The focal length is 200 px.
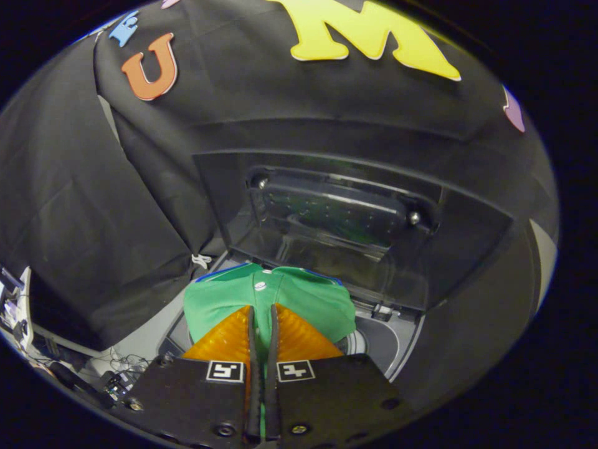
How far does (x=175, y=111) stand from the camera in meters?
0.465

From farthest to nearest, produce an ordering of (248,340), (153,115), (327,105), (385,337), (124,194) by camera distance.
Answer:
(124,194)
(153,115)
(327,105)
(385,337)
(248,340)

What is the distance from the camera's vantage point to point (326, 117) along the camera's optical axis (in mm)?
405

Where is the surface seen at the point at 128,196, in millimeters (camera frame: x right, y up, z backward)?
(-773, 154, -662)

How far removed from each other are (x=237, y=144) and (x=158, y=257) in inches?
34.69

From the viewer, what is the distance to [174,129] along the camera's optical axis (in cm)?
52.6

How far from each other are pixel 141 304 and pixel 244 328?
1.441 metres

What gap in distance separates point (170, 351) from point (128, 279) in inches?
40.44

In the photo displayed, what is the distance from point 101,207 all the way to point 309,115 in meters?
0.963

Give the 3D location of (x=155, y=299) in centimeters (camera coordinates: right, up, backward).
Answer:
(-94.8, -59.1, -100.9)

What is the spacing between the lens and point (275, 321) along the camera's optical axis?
0.106 metres

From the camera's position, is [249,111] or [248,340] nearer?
[248,340]

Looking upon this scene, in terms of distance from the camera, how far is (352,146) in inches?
17.56

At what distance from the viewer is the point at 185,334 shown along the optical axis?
0.237m

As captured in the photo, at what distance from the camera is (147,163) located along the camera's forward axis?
0.659 metres

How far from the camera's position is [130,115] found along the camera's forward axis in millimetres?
462

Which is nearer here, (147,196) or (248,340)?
(248,340)
